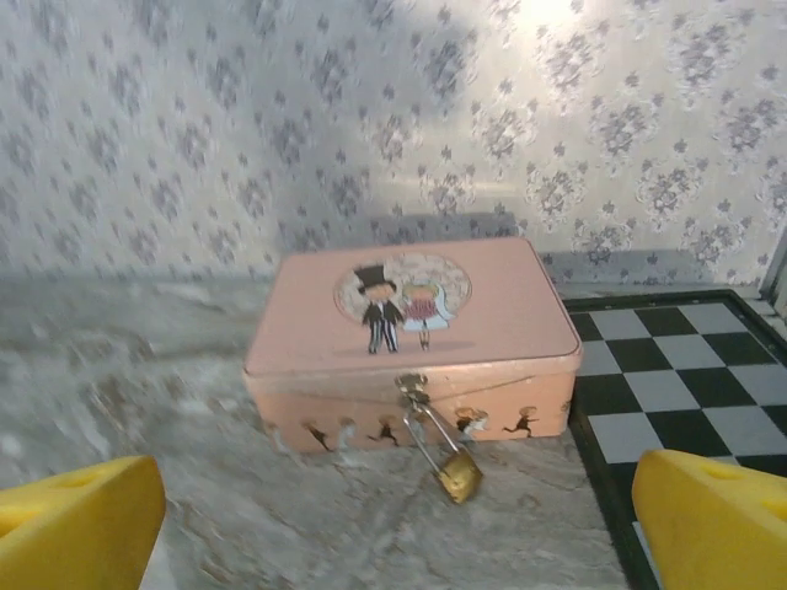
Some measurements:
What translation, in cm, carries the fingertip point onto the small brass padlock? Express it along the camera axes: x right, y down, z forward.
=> (4.5, 9.1, 24.1)
